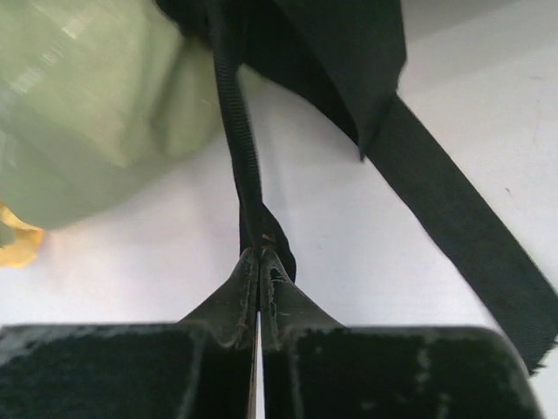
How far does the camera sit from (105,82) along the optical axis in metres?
0.13

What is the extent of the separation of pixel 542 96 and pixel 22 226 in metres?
0.29

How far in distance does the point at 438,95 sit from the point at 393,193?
0.136 feet

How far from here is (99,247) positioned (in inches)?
11.08

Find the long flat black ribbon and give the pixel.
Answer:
(241, 148)

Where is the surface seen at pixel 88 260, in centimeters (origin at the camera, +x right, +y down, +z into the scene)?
(-15.5, 4.1, 29.7)

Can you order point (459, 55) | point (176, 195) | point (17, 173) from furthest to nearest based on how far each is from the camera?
point (176, 195) > point (17, 173) > point (459, 55)

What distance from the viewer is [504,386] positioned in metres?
0.03

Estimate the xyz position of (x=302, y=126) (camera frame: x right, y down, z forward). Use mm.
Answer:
(10, -37, 168)

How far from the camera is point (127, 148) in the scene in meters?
0.15

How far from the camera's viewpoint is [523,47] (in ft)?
0.40

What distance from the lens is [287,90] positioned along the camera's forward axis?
0.17m

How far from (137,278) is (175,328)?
0.849 feet

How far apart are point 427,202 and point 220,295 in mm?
97

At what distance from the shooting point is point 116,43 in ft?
0.41

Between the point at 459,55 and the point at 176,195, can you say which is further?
the point at 176,195

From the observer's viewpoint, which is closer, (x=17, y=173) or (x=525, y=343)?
(x=525, y=343)

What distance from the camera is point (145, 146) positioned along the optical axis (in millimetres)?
154
